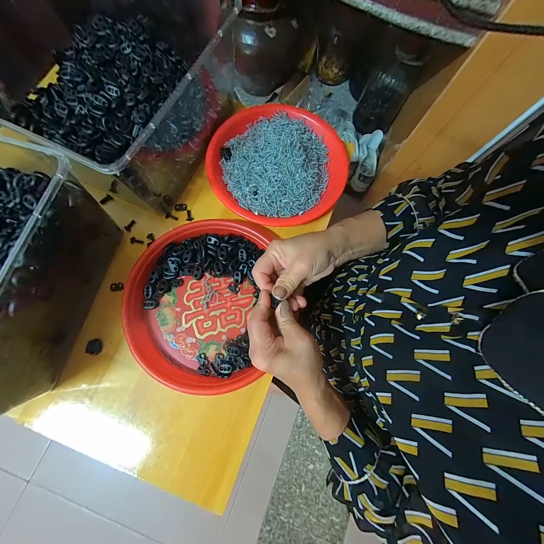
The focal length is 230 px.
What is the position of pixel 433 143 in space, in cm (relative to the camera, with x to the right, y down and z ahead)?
(44.6, -35.4, 63.6)

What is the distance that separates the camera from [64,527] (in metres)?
1.04

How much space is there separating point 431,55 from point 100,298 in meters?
1.07

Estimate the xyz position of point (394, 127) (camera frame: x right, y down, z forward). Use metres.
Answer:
(0.488, -0.574, 0.917)

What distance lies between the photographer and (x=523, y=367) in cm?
13.9

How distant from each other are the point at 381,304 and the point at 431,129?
2.070 ft

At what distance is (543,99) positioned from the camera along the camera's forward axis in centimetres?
47.0

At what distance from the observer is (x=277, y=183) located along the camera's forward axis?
36.2 cm

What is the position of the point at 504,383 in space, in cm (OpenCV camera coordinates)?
(15.0, 7.2, 14.9)

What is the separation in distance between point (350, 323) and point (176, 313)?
247 mm

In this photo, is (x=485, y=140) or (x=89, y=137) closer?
(x=89, y=137)

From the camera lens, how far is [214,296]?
1.132 feet

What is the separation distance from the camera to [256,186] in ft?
1.19

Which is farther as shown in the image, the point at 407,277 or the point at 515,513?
the point at 407,277

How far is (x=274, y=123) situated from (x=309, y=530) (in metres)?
1.10

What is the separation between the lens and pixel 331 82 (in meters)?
1.08

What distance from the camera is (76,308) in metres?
0.33

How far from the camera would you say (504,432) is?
0.472ft

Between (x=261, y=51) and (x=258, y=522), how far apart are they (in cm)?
154.6

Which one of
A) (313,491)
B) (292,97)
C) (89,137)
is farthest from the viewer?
(292,97)

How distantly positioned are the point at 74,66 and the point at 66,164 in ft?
0.84

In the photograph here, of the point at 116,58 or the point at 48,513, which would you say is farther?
the point at 48,513

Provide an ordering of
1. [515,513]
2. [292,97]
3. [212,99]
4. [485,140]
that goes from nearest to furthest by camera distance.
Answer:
[515,513] → [212,99] → [485,140] → [292,97]
